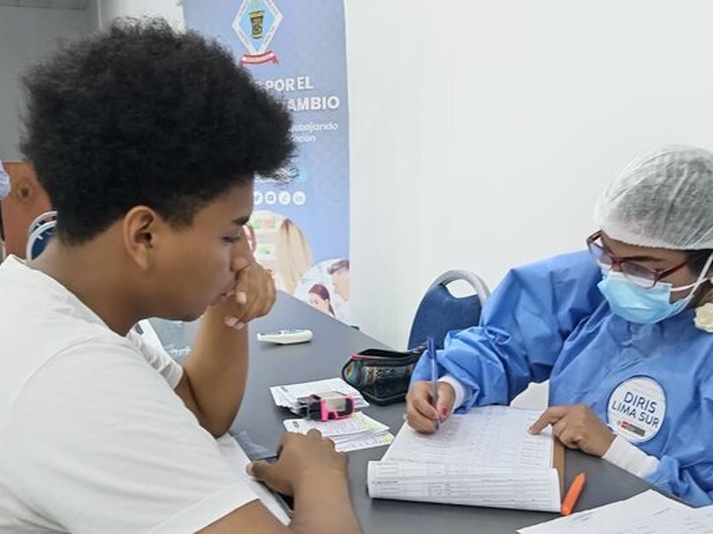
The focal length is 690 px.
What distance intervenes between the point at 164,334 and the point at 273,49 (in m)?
1.70

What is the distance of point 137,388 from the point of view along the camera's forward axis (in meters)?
0.67

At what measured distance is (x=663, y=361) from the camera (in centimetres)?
127

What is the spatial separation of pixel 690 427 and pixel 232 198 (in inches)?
35.2

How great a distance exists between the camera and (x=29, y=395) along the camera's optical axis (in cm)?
64

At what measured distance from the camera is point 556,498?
0.96 m

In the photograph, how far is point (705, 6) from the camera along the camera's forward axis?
1.72 metres

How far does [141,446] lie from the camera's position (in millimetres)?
636

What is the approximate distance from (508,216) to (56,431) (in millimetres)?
2113

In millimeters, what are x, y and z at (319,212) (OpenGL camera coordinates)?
(-173, 257, -3272)

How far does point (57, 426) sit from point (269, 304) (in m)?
0.65

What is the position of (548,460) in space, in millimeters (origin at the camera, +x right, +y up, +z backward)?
(297, -299, -1067)

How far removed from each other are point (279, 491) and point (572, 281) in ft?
2.76

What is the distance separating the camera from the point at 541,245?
2373mm

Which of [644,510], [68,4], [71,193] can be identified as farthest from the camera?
[68,4]

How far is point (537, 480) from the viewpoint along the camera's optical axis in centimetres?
97

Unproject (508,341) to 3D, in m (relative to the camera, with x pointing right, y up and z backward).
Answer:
(0.34, -0.17, -1.57)

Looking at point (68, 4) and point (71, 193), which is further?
point (68, 4)

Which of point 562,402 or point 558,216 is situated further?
point 558,216

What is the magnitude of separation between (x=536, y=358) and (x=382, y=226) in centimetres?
191

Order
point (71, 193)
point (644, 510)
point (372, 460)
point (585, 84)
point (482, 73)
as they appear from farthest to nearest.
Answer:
point (482, 73), point (585, 84), point (372, 460), point (644, 510), point (71, 193)

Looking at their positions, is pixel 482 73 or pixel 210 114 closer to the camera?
pixel 210 114

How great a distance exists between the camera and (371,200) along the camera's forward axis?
346cm
